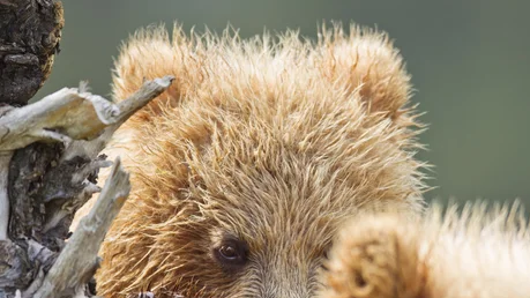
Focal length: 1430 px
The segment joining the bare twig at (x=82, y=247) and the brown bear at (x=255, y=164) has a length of 33.3 centimeters.
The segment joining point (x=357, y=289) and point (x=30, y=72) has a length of 36.0 centimeters.
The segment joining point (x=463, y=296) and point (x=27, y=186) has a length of 33.8 centimeters.
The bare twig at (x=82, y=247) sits 93.8 centimeters from the camera.
